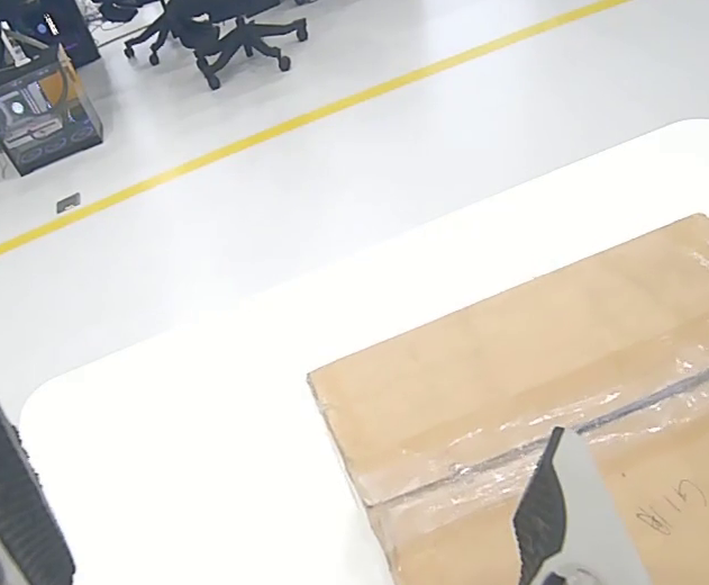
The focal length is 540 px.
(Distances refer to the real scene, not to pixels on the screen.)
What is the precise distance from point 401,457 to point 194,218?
6.178 feet

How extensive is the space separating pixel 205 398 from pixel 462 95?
2110 millimetres

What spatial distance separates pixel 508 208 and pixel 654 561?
535mm

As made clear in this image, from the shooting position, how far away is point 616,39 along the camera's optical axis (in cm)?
250.6

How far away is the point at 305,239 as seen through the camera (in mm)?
1846

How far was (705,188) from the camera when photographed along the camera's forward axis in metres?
0.70

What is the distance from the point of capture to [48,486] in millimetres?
503

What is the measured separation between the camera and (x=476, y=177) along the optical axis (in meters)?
1.94

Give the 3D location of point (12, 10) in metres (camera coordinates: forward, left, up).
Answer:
(2.903, 1.813, 1.516)

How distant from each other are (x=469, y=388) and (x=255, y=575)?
23.1cm

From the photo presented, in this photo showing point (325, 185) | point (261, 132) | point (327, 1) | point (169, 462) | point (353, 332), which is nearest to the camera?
point (169, 462)

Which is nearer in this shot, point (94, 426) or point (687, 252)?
point (687, 252)

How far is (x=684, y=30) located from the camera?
247.0 cm

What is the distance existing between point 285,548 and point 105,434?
0.849 ft

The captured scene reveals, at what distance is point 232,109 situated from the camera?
266.8 centimetres

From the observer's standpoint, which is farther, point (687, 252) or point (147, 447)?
point (147, 447)

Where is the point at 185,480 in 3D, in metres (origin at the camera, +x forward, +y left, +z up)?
(0.471, 0.157, -0.174)

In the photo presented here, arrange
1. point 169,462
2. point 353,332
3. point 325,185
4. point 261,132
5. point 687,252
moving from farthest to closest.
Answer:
point 261,132 > point 325,185 > point 353,332 > point 169,462 > point 687,252

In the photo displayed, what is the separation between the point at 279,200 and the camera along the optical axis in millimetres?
2039

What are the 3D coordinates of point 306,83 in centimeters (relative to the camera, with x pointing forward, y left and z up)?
(271.9, 23.4, 96.0)

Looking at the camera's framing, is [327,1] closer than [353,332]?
No

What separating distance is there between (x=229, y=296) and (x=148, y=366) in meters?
1.09

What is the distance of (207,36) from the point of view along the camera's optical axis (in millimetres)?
2912
